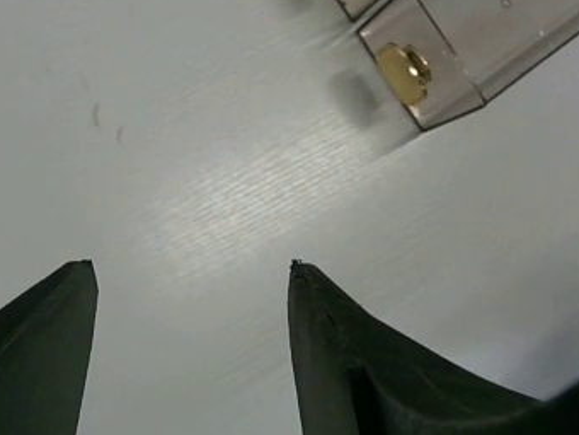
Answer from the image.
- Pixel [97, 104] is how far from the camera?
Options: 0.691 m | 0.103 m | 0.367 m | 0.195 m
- 0.367 m
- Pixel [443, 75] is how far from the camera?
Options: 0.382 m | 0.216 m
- 0.382 m
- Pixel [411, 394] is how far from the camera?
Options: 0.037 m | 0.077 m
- 0.077 m
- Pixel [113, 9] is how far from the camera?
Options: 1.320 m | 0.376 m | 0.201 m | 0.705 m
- 0.376 m
